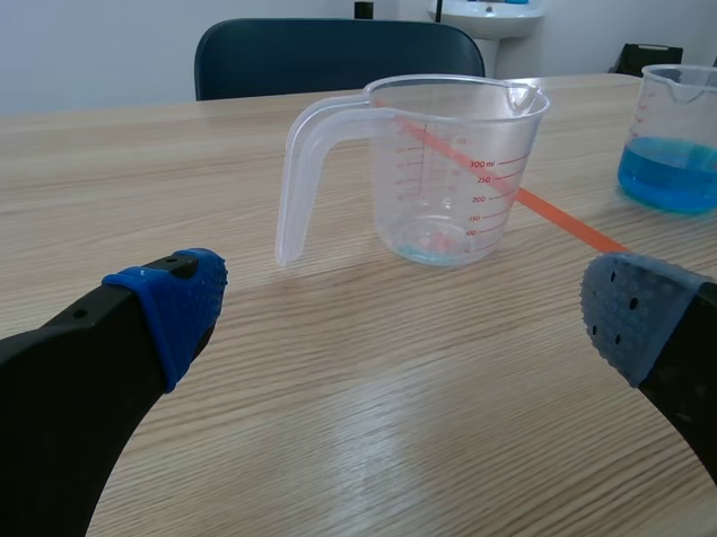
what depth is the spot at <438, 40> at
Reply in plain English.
The estimated depth of the spot at <438, 40> from the camera is 694 millimeters.

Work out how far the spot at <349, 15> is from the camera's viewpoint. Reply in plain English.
The scene depth at the spot at <349, 15> is 1960 millimeters.

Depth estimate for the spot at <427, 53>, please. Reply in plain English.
The spot at <427, 53> sits 688 millimeters from the camera.

